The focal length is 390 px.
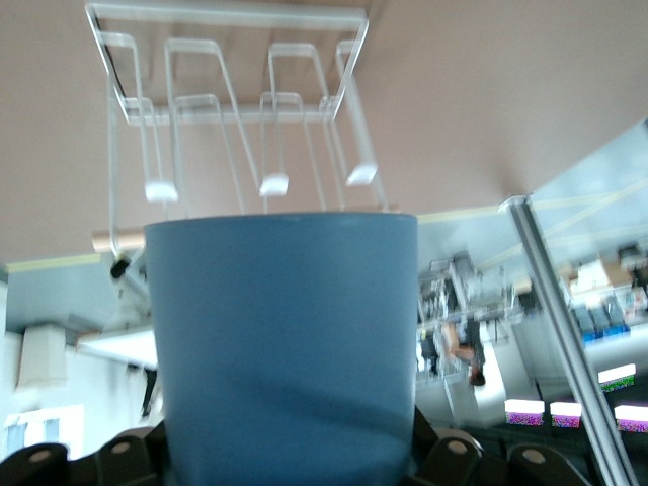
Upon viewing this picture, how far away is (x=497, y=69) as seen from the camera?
0.457 metres

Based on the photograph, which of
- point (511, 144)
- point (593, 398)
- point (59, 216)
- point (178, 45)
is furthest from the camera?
point (593, 398)

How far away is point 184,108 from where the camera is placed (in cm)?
40.8

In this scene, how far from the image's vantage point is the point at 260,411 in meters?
0.083

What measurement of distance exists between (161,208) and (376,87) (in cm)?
37.1

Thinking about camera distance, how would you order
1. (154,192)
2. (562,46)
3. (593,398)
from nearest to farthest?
1. (154,192)
2. (562,46)
3. (593,398)

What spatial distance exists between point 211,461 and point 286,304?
1.61 inches

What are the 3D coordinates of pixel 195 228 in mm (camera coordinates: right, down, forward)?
(-27, -4, 81)

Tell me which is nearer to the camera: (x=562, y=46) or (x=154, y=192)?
(x=154, y=192)

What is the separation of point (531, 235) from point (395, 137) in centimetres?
56.5

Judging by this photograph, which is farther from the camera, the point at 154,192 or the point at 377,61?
the point at 377,61

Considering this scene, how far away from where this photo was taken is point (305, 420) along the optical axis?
8.4cm

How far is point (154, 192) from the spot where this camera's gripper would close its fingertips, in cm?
17.3

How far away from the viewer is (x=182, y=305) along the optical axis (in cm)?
8.6

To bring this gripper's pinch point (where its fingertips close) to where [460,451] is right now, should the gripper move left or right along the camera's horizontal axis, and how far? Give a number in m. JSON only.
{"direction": "right", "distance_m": 0.046}

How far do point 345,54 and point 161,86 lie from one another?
0.180 m

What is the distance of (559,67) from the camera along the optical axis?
18.82 inches

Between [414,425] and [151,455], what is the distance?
0.074 metres

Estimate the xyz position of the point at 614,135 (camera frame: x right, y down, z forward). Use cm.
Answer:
(52.0, -20.3, 70.4)

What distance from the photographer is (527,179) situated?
835 mm

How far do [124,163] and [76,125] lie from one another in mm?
83

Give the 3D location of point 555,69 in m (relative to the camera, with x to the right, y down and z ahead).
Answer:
(0.282, -0.220, 0.481)

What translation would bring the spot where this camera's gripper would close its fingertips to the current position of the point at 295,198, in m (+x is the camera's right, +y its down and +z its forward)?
(-0.045, -0.145, 0.510)

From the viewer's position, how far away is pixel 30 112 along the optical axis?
1.211 ft

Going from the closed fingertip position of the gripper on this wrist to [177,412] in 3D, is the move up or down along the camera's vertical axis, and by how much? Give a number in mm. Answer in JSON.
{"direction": "up", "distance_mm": 23}

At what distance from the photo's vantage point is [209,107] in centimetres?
41.4

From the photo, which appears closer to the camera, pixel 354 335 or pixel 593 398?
pixel 354 335
